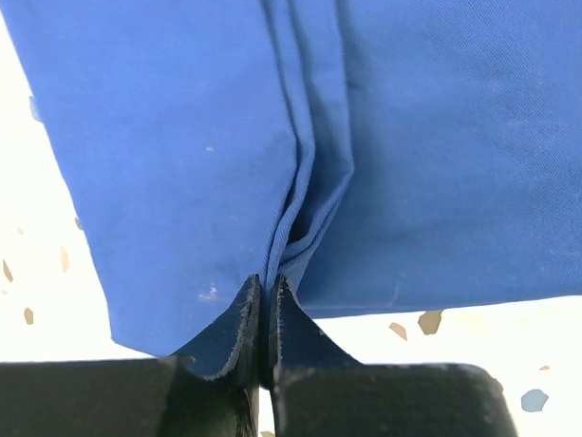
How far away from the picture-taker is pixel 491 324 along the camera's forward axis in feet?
0.640

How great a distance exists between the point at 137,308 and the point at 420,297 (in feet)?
0.573

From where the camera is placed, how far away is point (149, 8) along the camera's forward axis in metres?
0.182

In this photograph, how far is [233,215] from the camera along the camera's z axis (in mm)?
200

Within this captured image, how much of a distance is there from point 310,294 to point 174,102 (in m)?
0.125

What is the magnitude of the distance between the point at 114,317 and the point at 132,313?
1.7cm

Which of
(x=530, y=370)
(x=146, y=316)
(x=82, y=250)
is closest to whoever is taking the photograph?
(x=530, y=370)

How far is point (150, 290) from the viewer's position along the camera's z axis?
9.16 inches

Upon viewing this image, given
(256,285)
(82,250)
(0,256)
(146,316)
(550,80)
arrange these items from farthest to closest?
1. (0,256)
2. (82,250)
3. (146,316)
4. (550,80)
5. (256,285)

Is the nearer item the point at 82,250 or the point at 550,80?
the point at 550,80

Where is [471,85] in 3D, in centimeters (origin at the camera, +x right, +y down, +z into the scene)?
(7.7, -5.6, 15.6)

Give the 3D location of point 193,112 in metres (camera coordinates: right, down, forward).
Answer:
(-0.051, -0.055, 0.191)

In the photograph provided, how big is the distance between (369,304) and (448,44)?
5.06 inches

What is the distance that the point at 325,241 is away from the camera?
0.625ft

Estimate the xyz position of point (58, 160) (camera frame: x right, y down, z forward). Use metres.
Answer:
(-0.143, -0.036, 0.226)

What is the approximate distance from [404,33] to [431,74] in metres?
0.021

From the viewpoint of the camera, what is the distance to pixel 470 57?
0.501 ft

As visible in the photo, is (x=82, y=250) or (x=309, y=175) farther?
(x=82, y=250)

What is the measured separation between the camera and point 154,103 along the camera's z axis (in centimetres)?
19.7

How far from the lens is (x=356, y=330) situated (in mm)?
223

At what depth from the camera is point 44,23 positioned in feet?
0.674

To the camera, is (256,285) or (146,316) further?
(146,316)

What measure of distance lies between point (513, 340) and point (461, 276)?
0.050 meters
